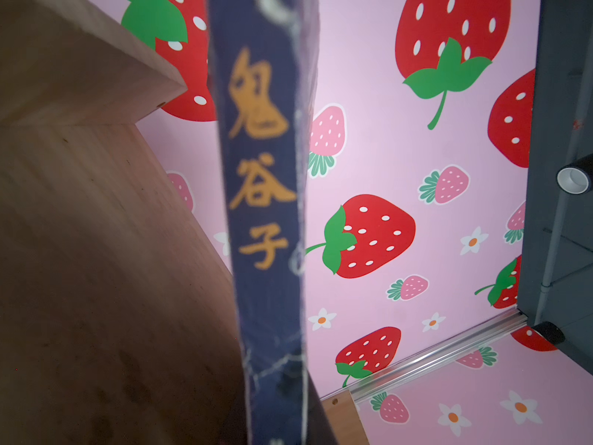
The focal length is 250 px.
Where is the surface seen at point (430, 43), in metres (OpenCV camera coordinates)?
(0.182, -0.229, 0.372)

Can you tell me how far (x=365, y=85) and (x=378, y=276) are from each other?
342mm

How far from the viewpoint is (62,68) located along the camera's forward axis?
0.242 ft

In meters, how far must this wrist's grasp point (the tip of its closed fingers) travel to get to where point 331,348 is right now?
0.571

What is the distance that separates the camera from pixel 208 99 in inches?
12.81

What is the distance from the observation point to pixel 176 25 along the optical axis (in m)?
0.287

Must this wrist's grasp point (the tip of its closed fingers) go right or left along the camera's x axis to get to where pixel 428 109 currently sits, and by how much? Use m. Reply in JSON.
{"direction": "right", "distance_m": 0.209}

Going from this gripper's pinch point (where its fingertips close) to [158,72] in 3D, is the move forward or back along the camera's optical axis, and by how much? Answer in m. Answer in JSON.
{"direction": "forward", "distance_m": 0.037}

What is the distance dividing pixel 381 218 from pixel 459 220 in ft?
0.563

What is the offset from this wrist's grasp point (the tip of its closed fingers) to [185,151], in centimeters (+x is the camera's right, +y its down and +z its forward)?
(-15.0, -14.8, 25.3)

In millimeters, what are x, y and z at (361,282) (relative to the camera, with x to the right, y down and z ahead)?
(134, 120, 534)

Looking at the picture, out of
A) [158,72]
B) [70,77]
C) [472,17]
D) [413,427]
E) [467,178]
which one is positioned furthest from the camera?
[413,427]

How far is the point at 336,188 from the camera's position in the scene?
42.7 centimetres

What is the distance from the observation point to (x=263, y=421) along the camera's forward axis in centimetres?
5.4

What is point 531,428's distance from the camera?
533mm

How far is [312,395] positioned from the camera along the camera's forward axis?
7.0 cm

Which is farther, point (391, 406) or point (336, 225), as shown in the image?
point (391, 406)

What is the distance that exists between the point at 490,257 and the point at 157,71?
0.698 m

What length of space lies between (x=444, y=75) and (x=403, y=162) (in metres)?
0.124

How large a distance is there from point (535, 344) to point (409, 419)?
13.83 inches

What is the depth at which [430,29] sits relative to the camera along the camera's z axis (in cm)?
36.5

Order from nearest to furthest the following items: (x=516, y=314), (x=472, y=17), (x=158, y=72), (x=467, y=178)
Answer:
1. (x=158, y=72)
2. (x=472, y=17)
3. (x=467, y=178)
4. (x=516, y=314)

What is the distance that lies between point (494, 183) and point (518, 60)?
185 millimetres

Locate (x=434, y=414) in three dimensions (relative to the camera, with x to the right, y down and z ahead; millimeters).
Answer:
(326, 429, 603)

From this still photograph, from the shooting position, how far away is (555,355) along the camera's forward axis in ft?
2.012

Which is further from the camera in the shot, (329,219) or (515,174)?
(515,174)

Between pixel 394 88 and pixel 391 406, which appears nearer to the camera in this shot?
pixel 394 88
